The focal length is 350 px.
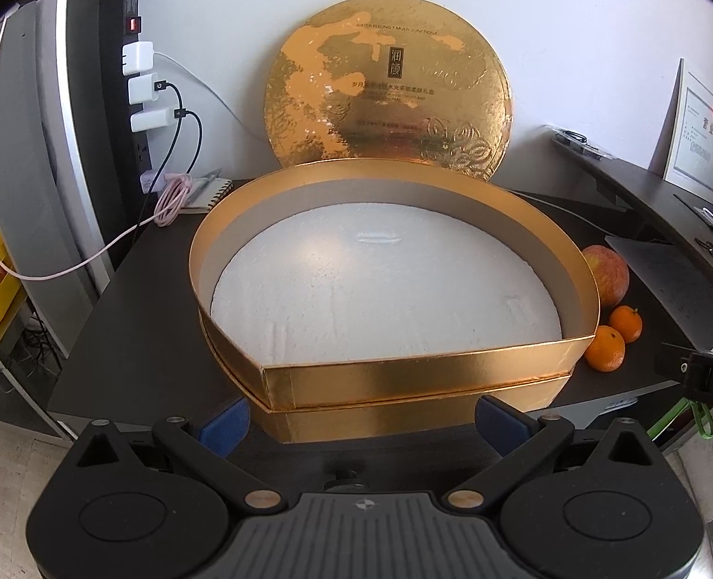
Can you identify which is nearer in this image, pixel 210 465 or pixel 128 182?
pixel 210 465

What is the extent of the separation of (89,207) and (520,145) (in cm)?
72.3

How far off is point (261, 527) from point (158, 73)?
656mm

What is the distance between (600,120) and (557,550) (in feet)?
2.51

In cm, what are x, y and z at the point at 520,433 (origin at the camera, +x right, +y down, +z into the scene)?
(5.2, 4.5, 9.5)

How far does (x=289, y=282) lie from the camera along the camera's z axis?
327mm

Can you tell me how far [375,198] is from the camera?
447 millimetres

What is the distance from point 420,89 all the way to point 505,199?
19.8cm

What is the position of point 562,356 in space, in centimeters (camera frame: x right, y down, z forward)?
(13.7, 4.3, 19.9)

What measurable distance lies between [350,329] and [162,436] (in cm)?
21.6

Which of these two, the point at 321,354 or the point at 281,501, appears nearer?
the point at 281,501

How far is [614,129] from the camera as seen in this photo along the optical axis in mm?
514

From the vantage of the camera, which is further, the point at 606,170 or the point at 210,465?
the point at 606,170

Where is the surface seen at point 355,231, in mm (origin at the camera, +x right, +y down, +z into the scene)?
(-2, -67, 399)

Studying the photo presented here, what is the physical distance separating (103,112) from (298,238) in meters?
0.37

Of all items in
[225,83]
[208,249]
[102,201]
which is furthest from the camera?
[225,83]

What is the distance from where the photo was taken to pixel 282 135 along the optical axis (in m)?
0.45

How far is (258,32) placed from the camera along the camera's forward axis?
0.42m

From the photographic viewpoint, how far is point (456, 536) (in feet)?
0.15

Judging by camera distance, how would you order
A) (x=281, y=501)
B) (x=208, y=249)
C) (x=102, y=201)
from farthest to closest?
(x=102, y=201), (x=208, y=249), (x=281, y=501)

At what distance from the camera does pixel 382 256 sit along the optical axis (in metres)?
0.37

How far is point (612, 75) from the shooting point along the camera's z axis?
440mm

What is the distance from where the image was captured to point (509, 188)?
2.027ft
